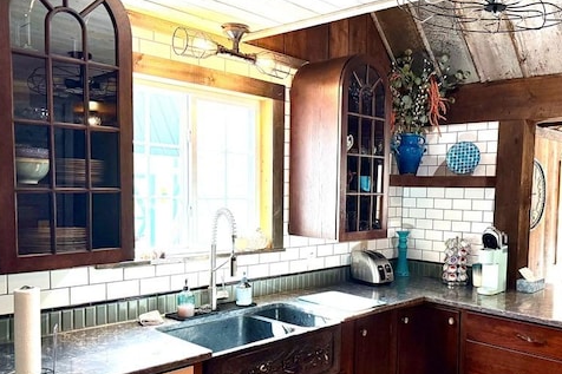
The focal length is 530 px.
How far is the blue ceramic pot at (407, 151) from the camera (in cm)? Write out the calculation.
Opposite edges: (409, 132), (409, 174)
True size: about 30.0 cm
Size in pixels = 174 - 132 = 42 px
Distance from the camera = focal length * true size / size in pixels = 530 * 30.0 / 42 = 378.6 cm
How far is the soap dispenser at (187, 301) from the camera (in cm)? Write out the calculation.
Opposite edges: (185, 278), (187, 318)
True size: about 19.3 cm
Size in pixels = sqrt((187 - 185)^2 + (318 - 278)^2) = 40 px
Distance from the camera = focal length * true size / size in pixels = 530 * 19.3 / 40 = 255.7 cm
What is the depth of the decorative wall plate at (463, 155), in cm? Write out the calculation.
Opposite edges: (445, 157), (480, 157)
True size: about 23.9 cm
Size in pixels = 480 - 445 = 35 px
Distance from the camera = focal length * true size / size in pixels = 530 * 23.9 / 35 = 361.9 cm
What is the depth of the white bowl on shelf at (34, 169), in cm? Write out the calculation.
Opposite edges: (16, 170), (49, 170)
True size: about 11.6 cm
Size in pixels = 49 - 16 = 33 px
Distance from the camera = focal length * true size / size in pixels = 530 * 11.6 / 33 = 186.3 cm
